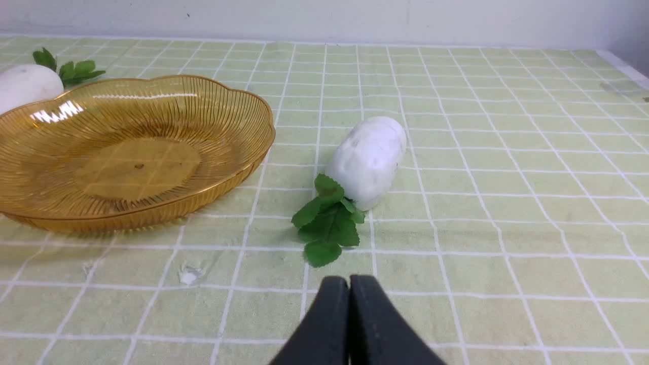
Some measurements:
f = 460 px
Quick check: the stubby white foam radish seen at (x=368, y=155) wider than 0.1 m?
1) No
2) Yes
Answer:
1)
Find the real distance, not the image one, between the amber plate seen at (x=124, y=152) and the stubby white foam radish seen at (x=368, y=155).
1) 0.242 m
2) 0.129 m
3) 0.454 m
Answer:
1)
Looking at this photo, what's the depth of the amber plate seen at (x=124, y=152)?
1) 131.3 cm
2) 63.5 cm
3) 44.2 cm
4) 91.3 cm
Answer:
3)
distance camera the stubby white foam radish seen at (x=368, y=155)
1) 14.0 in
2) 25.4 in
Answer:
1)
